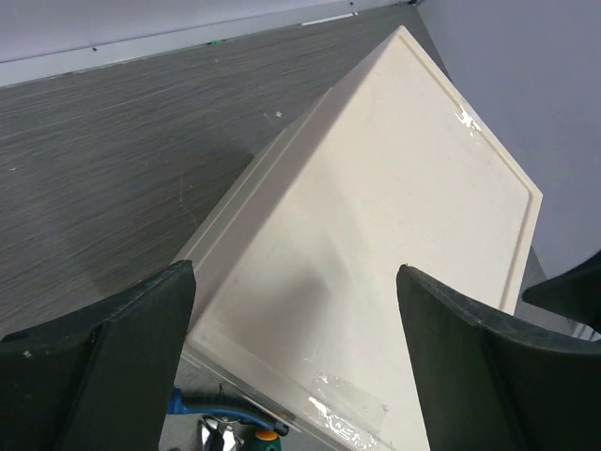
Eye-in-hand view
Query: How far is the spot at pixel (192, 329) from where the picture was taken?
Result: 13.6 cm
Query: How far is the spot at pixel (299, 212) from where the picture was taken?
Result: 16.9 cm
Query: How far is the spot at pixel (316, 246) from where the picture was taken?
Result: 17.0 cm
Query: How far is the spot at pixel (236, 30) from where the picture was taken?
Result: 46.5 cm
